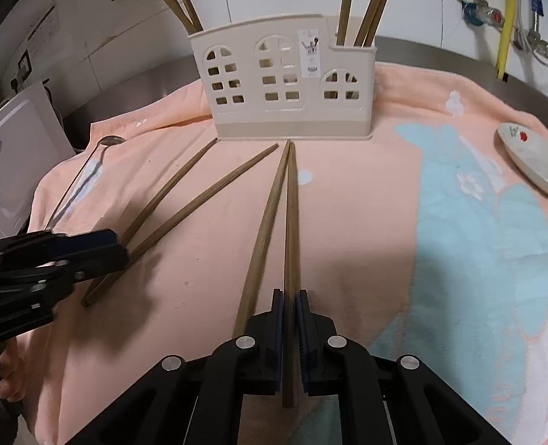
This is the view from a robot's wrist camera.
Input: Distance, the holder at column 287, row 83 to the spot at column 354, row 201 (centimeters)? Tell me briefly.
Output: Roughly 13.7 centimetres in a straight line.
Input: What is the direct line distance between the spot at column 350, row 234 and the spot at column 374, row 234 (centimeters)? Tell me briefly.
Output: They're about 1.7 centimetres apart.
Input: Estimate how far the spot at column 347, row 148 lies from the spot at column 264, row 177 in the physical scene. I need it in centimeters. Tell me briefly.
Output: Roughly 9.5 centimetres in a straight line.
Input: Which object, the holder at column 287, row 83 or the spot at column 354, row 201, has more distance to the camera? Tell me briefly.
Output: The holder at column 287, row 83 is further.
